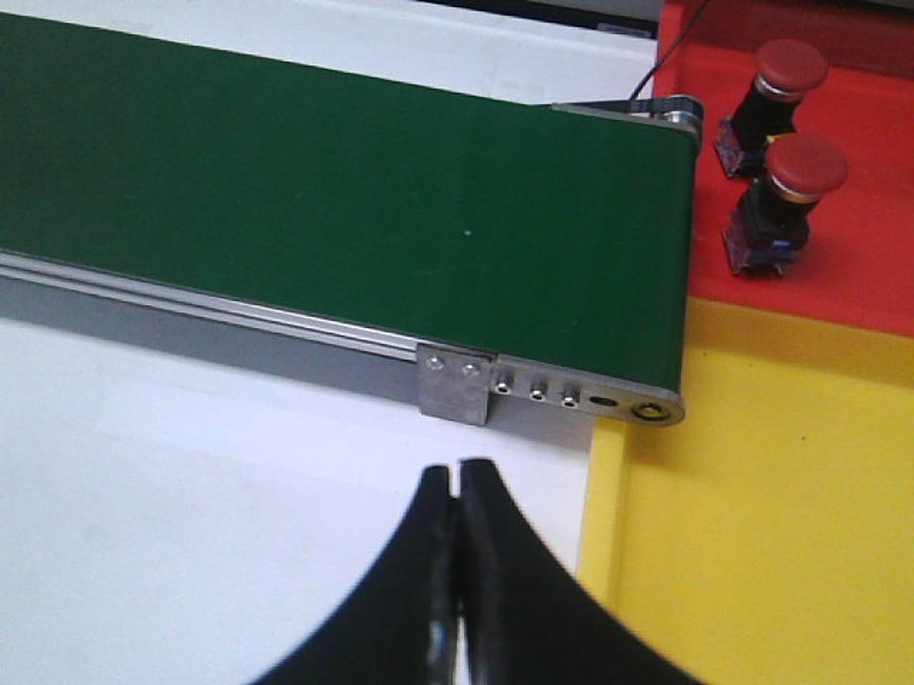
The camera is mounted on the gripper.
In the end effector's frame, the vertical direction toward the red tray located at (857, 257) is down.
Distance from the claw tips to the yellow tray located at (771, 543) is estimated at 10.2 inches.
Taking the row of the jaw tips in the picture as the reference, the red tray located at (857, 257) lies above it.
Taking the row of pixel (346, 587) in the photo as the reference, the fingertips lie above it.
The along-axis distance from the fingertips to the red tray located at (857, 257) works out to 11.7 inches.
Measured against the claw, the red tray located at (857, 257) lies right.
